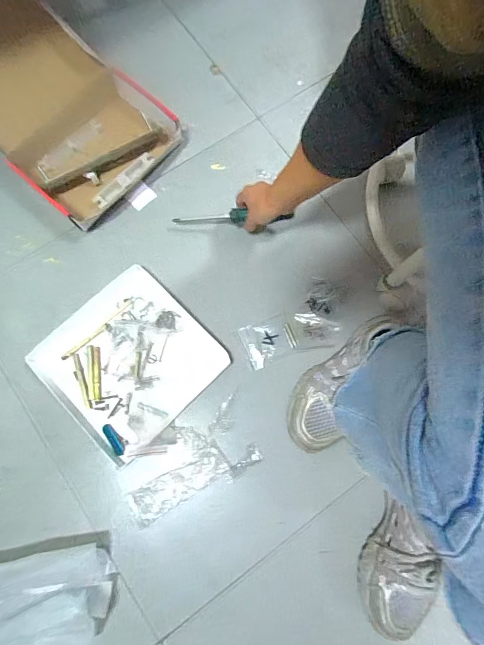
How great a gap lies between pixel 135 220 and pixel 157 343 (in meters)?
0.22

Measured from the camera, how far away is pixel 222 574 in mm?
504

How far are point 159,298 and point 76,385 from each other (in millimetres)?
183

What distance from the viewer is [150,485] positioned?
52.6cm

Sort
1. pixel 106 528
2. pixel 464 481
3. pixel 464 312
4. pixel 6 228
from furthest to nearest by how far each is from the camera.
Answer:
pixel 6 228, pixel 106 528, pixel 464 312, pixel 464 481

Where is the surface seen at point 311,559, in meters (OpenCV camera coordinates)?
(0.101, 0.343, 0.520)

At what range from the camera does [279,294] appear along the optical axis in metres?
0.59

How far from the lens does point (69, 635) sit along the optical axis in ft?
1.54

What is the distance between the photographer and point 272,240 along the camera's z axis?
0.61 m

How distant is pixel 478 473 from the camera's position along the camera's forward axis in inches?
6.50

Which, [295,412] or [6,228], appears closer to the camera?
[295,412]

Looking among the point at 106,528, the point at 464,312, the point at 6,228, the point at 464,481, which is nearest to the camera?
the point at 464,481

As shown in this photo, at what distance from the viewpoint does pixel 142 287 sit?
579 millimetres

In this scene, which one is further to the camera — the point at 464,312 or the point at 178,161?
the point at 178,161

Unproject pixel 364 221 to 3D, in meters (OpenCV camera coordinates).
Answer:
(0.212, -0.175, 0.622)

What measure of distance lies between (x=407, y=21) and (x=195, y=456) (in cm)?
52.0

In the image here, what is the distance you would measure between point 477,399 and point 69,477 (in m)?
0.55

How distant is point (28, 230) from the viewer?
1.991 feet

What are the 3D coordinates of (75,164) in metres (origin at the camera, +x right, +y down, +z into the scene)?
(-0.298, -0.284, 0.645)

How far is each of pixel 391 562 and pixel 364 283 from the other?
0.39 meters

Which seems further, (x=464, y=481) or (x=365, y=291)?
(x=365, y=291)

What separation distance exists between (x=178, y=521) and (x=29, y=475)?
23.2 centimetres

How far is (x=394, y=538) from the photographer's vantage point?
46.8 centimetres
